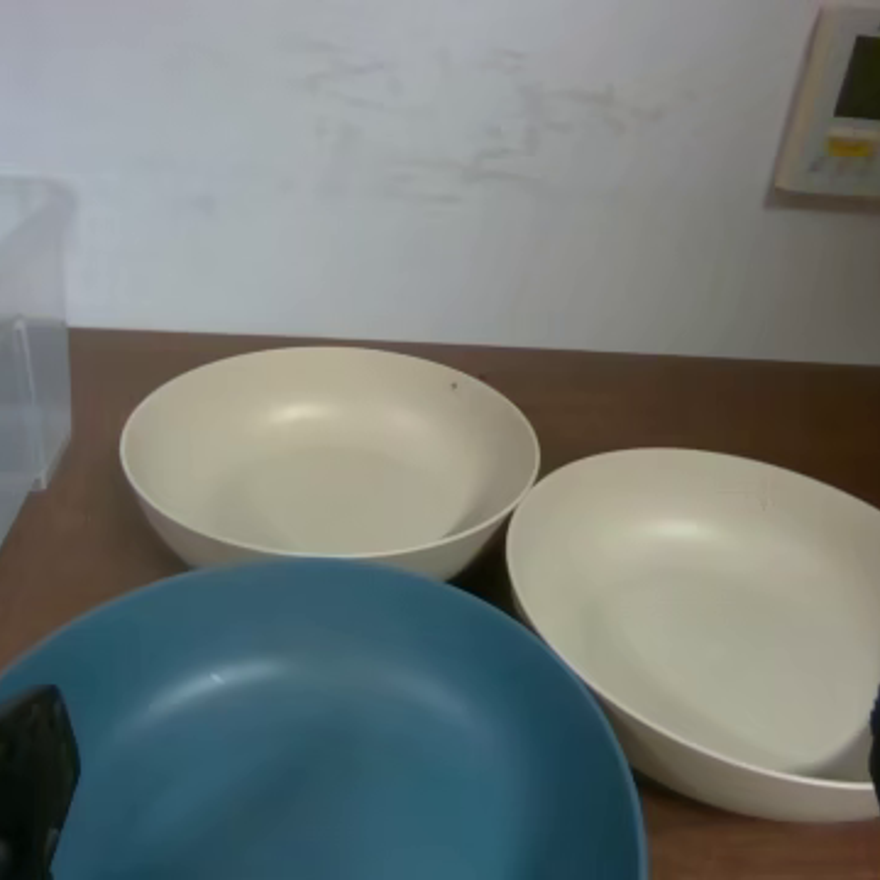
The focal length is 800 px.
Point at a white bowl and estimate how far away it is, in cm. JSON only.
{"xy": [345, 453], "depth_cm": 46.4}
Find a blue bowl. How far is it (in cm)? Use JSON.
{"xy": [333, 724], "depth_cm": 28.9}
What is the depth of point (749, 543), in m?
0.407
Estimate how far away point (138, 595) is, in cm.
27.5
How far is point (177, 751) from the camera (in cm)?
27.1
